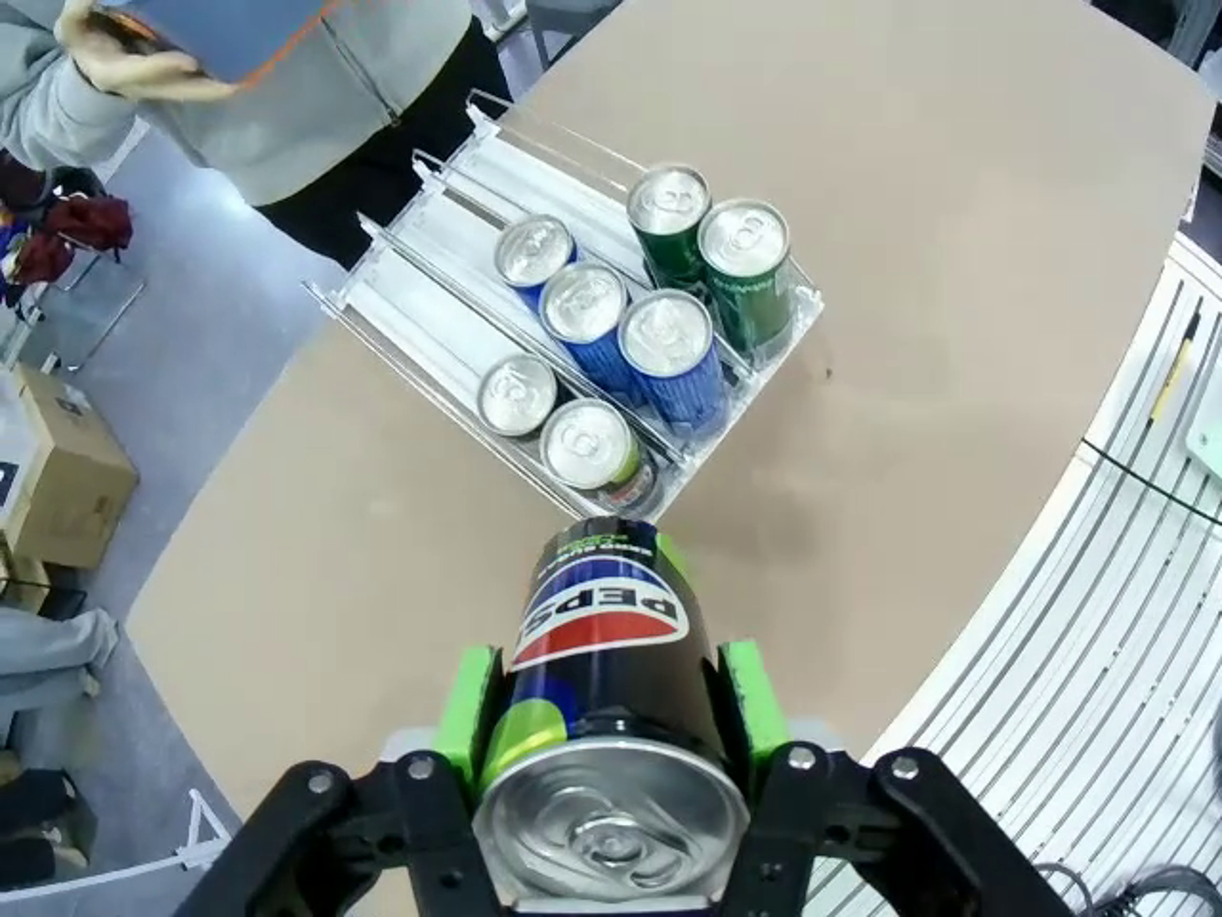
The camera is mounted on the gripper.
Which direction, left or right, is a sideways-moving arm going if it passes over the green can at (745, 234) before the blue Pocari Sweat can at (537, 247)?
left

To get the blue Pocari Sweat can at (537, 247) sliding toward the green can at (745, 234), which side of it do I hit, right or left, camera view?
left

